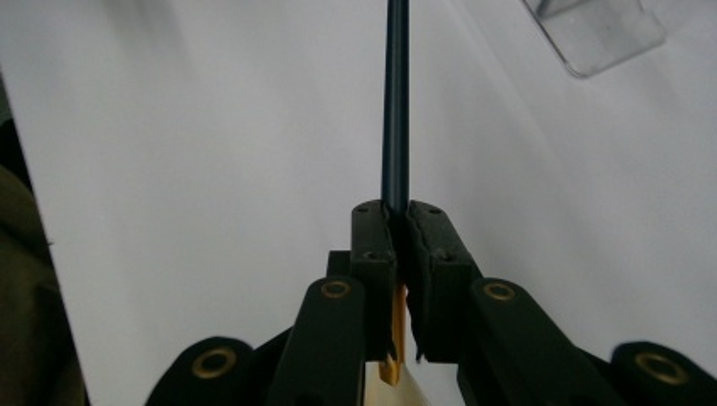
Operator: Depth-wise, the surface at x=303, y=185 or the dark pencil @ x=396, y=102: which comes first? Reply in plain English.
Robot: Between the surface at x=303, y=185 and the dark pencil @ x=396, y=102, the lens is nearest to the dark pencil @ x=396, y=102.
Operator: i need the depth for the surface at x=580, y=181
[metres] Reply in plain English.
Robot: Relative to the camera, the surface at x=580, y=181 sits at a depth of 0.189 m.
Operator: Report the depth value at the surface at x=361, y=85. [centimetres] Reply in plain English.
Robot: The depth of the surface at x=361, y=85 is 21.4 cm.
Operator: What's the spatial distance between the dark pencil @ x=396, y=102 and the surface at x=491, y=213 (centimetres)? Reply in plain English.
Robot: The dark pencil @ x=396, y=102 and the surface at x=491, y=213 are 11.2 cm apart.
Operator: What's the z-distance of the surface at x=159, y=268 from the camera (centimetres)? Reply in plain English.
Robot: Seen from the camera, the surface at x=159, y=268 lies at a depth of 20.2 cm.
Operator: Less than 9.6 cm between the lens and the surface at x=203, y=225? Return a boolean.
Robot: false
